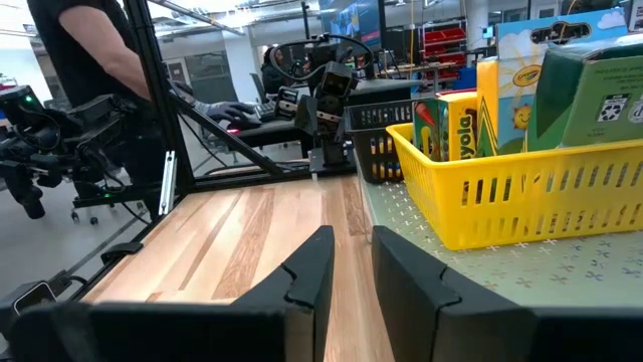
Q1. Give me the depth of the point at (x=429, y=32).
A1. It's roughly 515.0 centimeters from the lens.

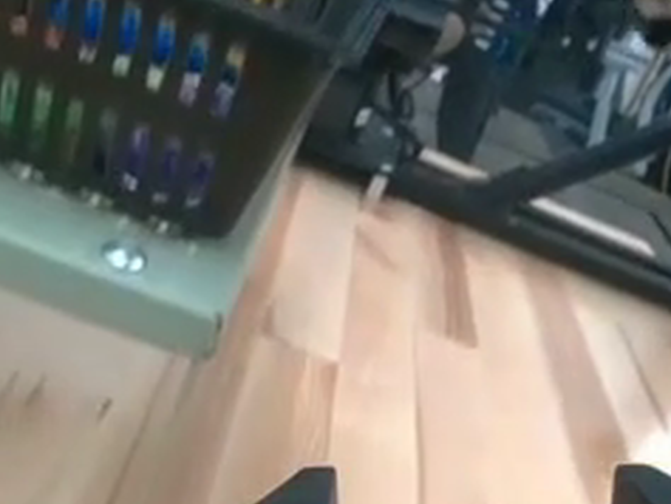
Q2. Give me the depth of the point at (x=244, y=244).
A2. It's roughly 22.5 centimeters from the lens.

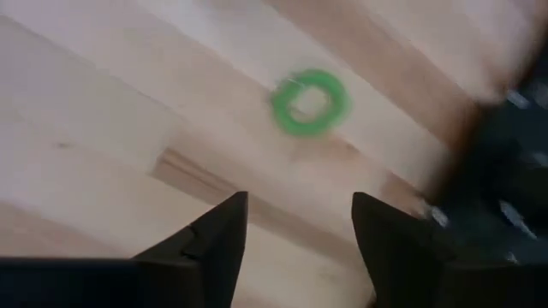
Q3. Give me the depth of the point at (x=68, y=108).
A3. It's roughly 15.9 centimeters from the lens.

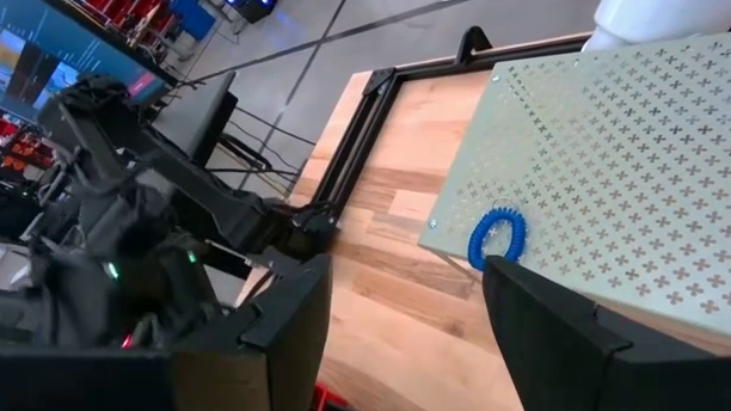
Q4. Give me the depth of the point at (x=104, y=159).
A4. It's roughly 39.6 centimeters from the lens.

